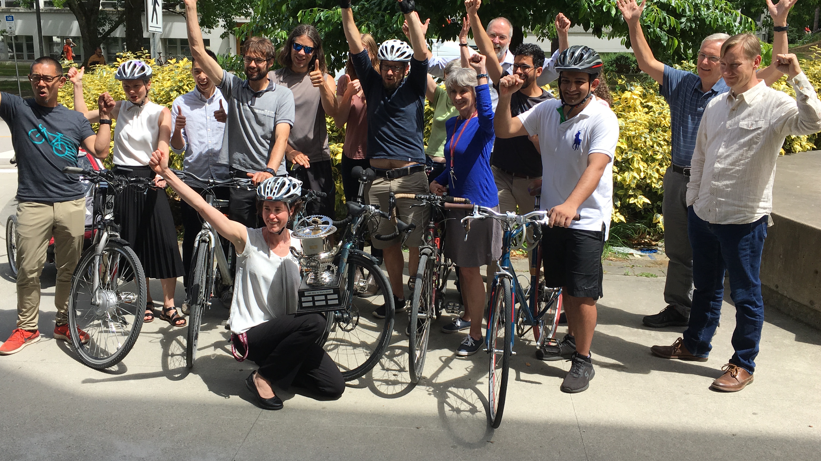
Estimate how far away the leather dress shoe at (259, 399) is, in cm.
389.3
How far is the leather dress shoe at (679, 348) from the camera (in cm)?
448.1
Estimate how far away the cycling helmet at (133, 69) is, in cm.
477.3
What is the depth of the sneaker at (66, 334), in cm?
475.7
